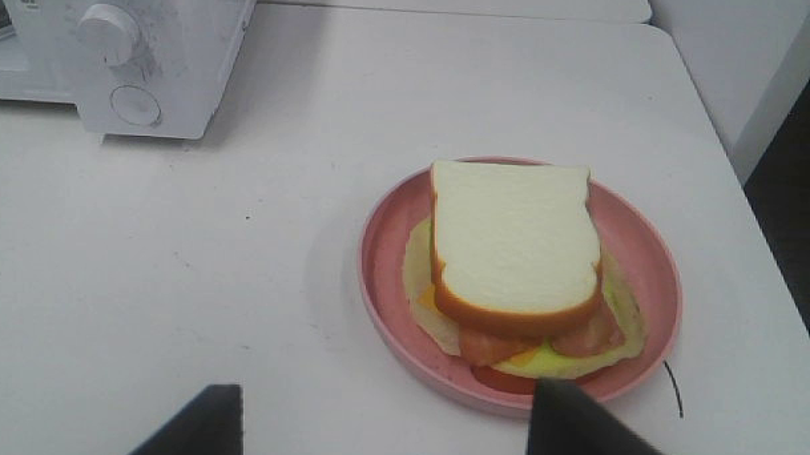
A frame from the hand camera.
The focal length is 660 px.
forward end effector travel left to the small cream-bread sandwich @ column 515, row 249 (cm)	28
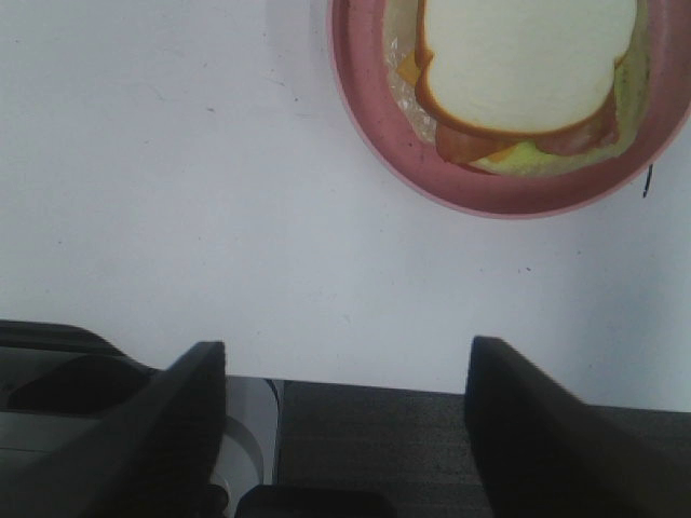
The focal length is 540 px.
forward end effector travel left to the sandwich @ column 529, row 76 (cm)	18
